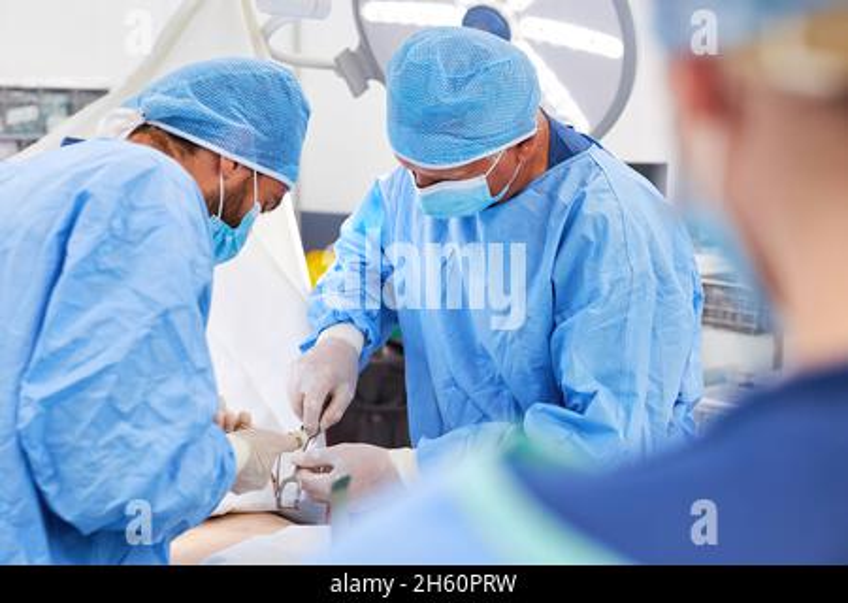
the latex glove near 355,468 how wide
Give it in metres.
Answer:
0.09 m.
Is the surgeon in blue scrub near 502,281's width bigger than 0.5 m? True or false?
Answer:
True.
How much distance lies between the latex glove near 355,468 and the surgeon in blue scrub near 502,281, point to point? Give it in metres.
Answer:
0.37 m.
